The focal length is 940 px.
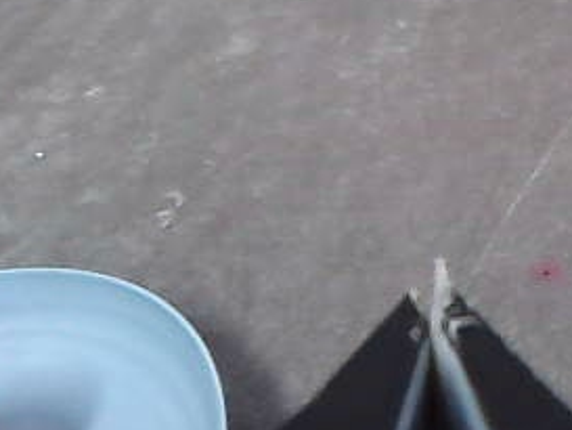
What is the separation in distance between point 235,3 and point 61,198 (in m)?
0.17

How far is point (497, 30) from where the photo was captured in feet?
1.42

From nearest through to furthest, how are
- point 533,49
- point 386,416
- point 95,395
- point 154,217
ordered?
1. point 386,416
2. point 95,395
3. point 154,217
4. point 533,49

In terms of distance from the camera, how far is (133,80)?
1.592ft

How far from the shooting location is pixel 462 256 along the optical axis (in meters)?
0.32

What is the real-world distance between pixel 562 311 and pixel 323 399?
0.20m

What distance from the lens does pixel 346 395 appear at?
98 mm

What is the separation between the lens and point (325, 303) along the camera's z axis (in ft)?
1.05

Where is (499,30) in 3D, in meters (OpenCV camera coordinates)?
(0.100, -0.087, 0.432)

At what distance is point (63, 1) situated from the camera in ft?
1.96

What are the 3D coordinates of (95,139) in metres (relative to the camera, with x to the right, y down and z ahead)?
(-0.085, -0.035, 0.447)

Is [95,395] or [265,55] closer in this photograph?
[95,395]

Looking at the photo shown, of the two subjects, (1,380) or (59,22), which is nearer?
(1,380)

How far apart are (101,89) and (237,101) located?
0.08 meters

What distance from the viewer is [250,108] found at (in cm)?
43.4

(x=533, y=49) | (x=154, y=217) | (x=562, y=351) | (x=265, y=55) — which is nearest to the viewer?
(x=562, y=351)

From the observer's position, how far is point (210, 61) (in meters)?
0.48

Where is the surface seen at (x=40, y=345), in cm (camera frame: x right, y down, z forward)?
(-7.9, 4.2, 33.1)

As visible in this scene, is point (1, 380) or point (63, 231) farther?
point (63, 231)

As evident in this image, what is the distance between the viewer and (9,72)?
20.80 inches

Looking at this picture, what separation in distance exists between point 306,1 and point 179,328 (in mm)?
271

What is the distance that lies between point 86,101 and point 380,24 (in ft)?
0.49

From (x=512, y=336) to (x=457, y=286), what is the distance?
0.099ft
